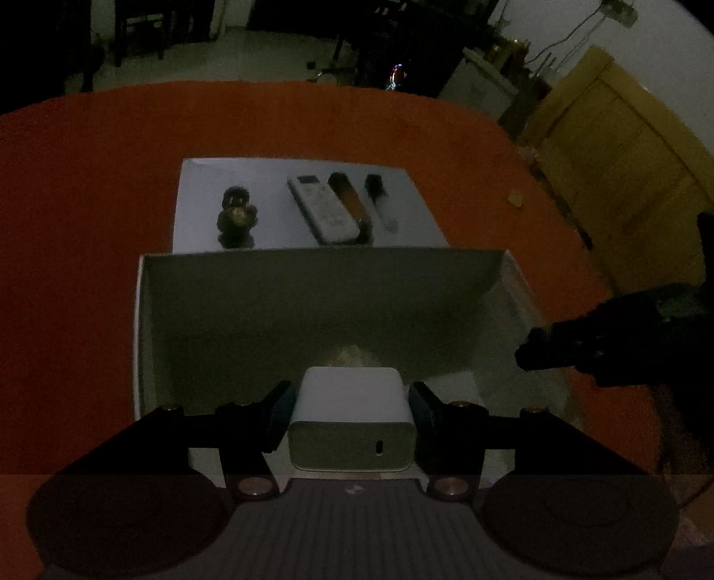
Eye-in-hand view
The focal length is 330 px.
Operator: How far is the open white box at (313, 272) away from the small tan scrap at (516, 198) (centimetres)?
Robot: Between the open white box at (313, 272) and the small tan scrap at (516, 198), the distance is 60.0 centimetres.
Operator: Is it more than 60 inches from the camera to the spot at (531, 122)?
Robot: no
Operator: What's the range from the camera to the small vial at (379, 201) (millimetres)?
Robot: The z-distance from the camera to the small vial at (379, 201) is 444 millimetres.
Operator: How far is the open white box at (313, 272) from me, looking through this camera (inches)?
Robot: The open white box at (313, 272) is at a depth of 10.5 inches.
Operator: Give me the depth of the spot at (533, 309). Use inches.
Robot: From where the picture was taken, the spot at (533, 309) is about 11.9 inches away.
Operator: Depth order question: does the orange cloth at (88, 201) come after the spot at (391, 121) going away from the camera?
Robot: no
